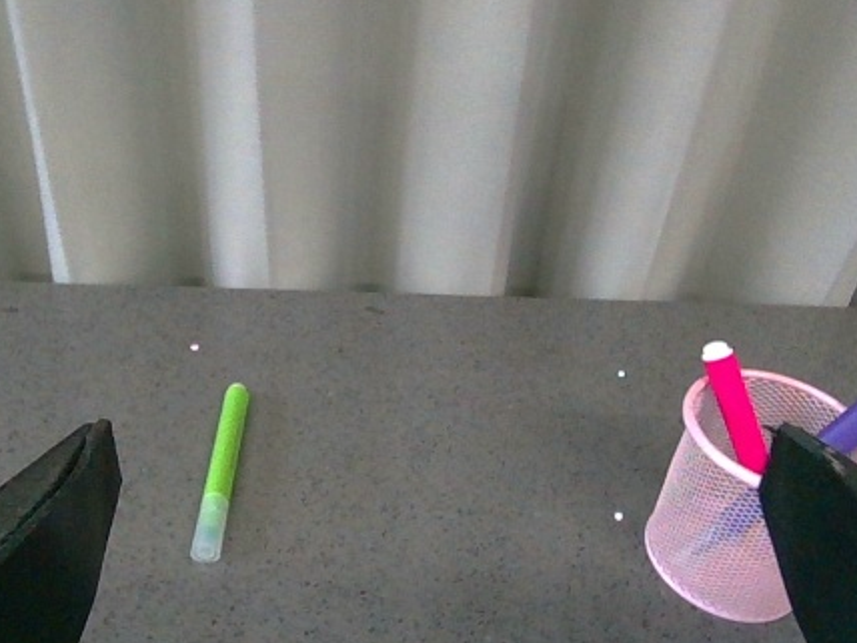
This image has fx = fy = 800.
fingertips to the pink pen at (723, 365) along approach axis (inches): 8.3
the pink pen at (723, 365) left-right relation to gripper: right
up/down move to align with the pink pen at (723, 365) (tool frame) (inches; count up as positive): -5.4
